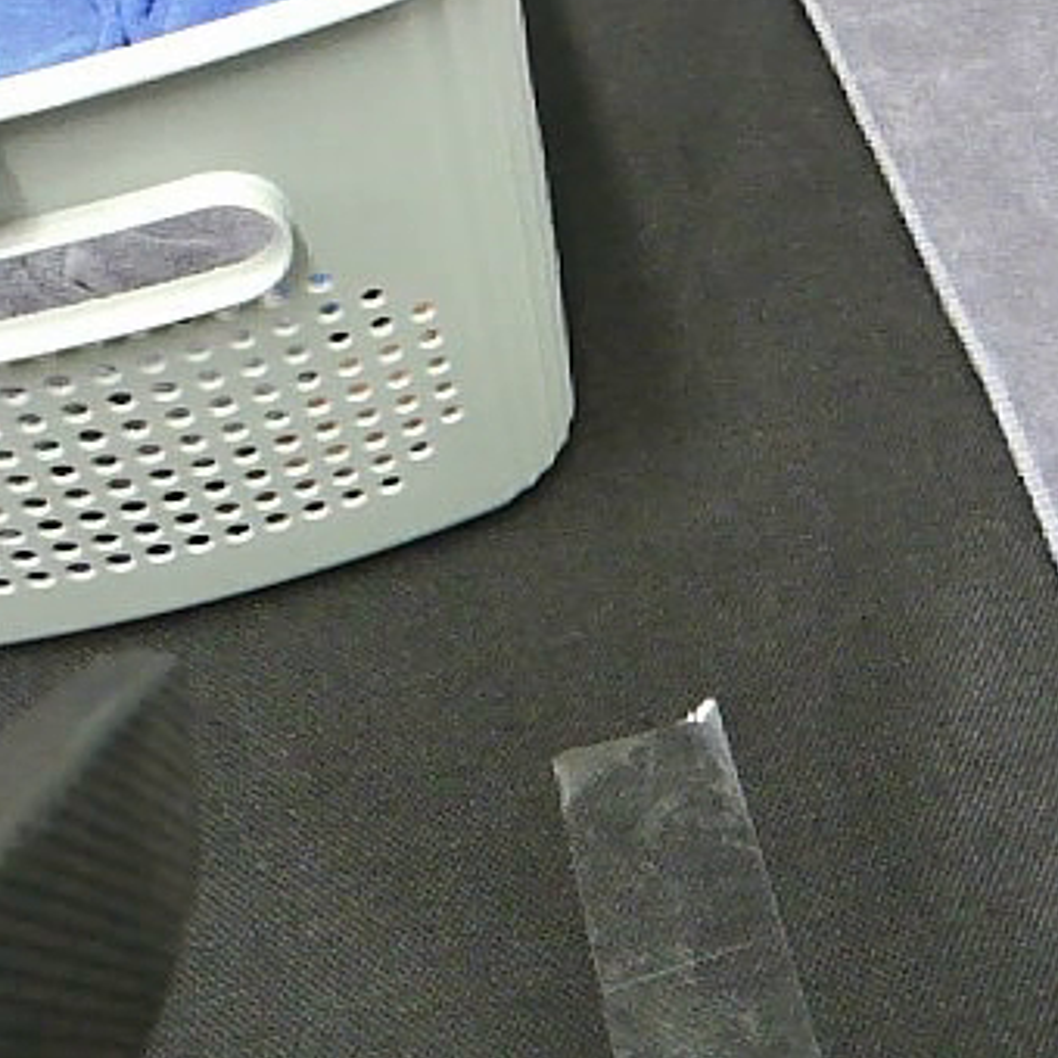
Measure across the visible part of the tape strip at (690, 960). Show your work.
True size ≈ 4.3 cm
Endpoints: (602, 987), (784, 932)
Size in pixels = √((784 − 602)² + (987 − 932)²) = 190 px
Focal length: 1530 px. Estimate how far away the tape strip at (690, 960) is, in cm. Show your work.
Depth = focal length × true size ÷ size in pixels = 1530 × 4.3 ÷ 190 = 34.6 cm
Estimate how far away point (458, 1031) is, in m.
0.345
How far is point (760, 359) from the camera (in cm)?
46.5
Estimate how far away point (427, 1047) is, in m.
0.344
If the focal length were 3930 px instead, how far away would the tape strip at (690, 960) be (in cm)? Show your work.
Depth = focal length × true size ÷ size in pixels = 3930 × 4.3 ÷ 190 = 88.9 cm
